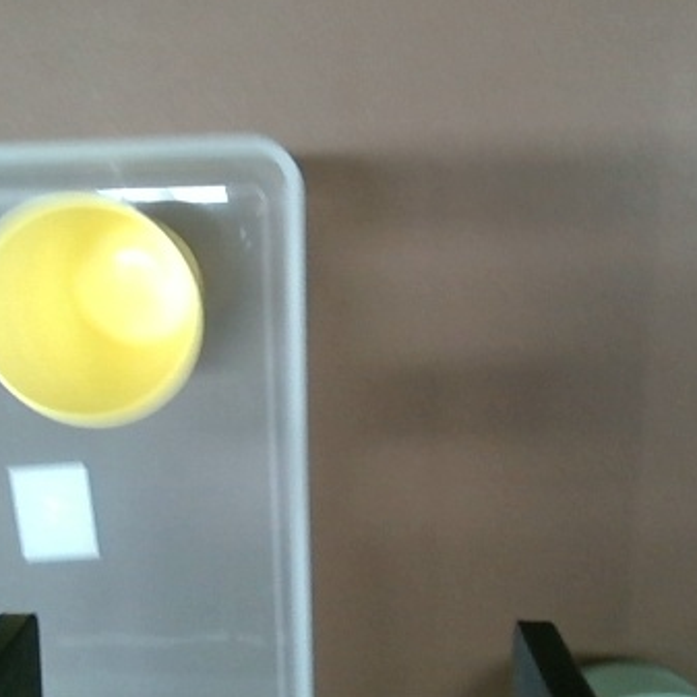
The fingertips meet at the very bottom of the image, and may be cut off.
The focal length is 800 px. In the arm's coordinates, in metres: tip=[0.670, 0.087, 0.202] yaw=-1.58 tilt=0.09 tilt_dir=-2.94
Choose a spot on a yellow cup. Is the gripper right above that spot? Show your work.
Yellow cup: at (85, 302)
Where the gripper would land: (294, 456)
Offset right in the picture ~ -0.091 m
Offset up in the picture ~ 0.056 m
Picture right, in the arm's axes = (cos(yaw), sin(yaw)) = (cos(-1.58), sin(-1.58)) = (-0.009, -1.000)
Picture up, in the arm's axes = (-sin(yaw), cos(yaw)) = (1.000, -0.009)
Move = offset right * picture right + offset up * picture up = -0.091 * (-0.009, -1.000) + 0.056 * (1.000, -0.009) = (0.057, 0.090) m
Goal = tip + move = (0.670, 0.087) + (0.057, 0.090) = (0.727, 0.177) m
Length of the move = sqrt(0.057**2 + 0.090**2) = 0.107 m
Lined up (within 0.02 m)? 0.107 >= 0.02, so no
